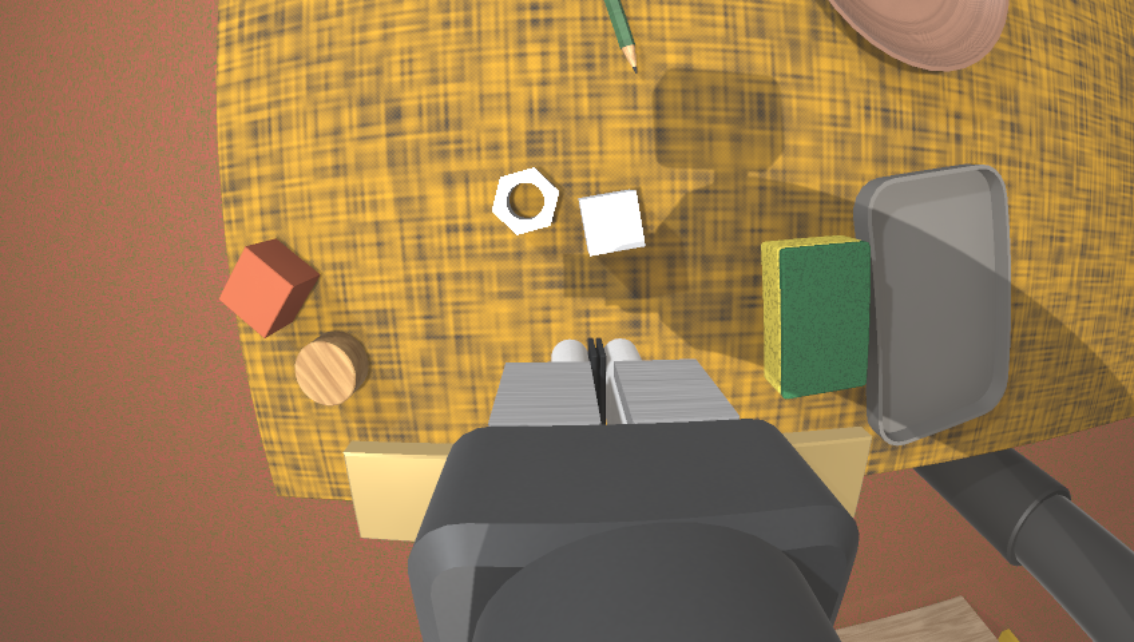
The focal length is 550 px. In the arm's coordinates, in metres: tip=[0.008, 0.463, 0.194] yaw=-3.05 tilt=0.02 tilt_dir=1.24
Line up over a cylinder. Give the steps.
Cylinder: at (332, 368)
Going straight down, the gripper lands at: (579, 282)
Offset right in the image ≈ -0.145 m
Offset up in the image ≈ -0.044 m
Image right, in the arm's axes = (cos(yaw), sin(yaw)) = (cos(-3.05), sin(-3.05)) = (-0.996, -0.091)
Image up, in the arm's axes = (-sin(yaw), cos(yaw)) = (0.091, -0.996)
Move = offset right × image right + offset up × image up = -0.145 × (-0.996, -0.091) + (-0.044) × (0.091, -0.996) = (0.140, 0.057) m
New position = tip + move = (0.008, 0.463) + (0.140, 0.057) = (0.148, 0.520) m
Length of the move = √(0.140² + 0.057²) = 0.151 m
Lined up before moving (within 0.02 m)? 0.151 ≥ 0.02, so no
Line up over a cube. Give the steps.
Cube: at (611, 222)
Going straight down, the gripper lands at: (579, 282)
Offset right in the image ≈ 0.016 m
Offset up in the image ≈ 0.036 m
Image right, in the arm's axes = (cos(yaw), sin(yaw)) = (cos(-3.05), sin(-3.05)) = (-0.996, -0.091)
Image up, in the arm's axes = (-sin(yaw), cos(yaw)) = (0.091, -0.996)
Move = offset right × image right + offset up × image up = 0.016 × (-0.996, -0.091) + 0.036 × (0.091, -0.996) = (-0.013, -0.037) m
New position = tip + move = (0.008, 0.463) + (-0.013, -0.037) = (-0.005, 0.426) m
Length of the move = √((-0.013)² + (-0.037)²) = 0.039 m
Lined up before moving (within 0.02 m)? 0.039 ≥ 0.02, so no
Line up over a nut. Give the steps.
Nut: at (504, 201)
Going straight down, the gripper lands at: (579, 282)
Offset right in the image ≈ -0.040 m
Offset up in the image ≈ 0.047 m
Image right, in the arm's axes = (cos(yaw), sin(yaw)) = (cos(-3.05), sin(-3.05)) = (-0.996, -0.091)
Image up, in the arm's axes = (-sin(yaw), cos(yaw)) = (0.091, -0.996)
Move = offset right × image right + offset up × image up = -0.040 × (-0.996, -0.091) + 0.047 × (0.091, -0.996) = (0.044, -0.043) m
New position = tip + move = (0.008, 0.463) + (0.044, -0.043) = (0.052, 0.420) m
Length of the move = √(0.044² + (-0.043)²) = 0.062 m
Lined up before moving (within 0.02 m)? 0.062 ≥ 0.02, so no
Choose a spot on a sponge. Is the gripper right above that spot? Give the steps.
Sponge: at (816, 313)
Going straight down, the gripper lands at: (579, 282)
Offset right in the image ≈ 0.130 m
Offset up in the image ≈ -0.012 m
Image right, in the arm's axes = (cos(yaw), sin(yaw)) = (cos(-3.05), sin(-3.05)) = (-0.996, -0.091)
Image up, in the arm's axes = (-sin(yaw), cos(yaw)) = (0.091, -0.996)
Move = offset right × image right + offset up × image up = 0.130 × (-0.996, -0.091) + (-0.012) × (0.091, -0.996) = (-0.131, 0.000) m
New position = tip + move = (0.008, 0.463) + (-0.131, 0.000) = (-0.123, 0.463) m
Length of the move = √((-0.131)² + 0.000²) = 0.131 m
Lined up (within 0.02 m)? 0.131 ≥ 0.02, so no
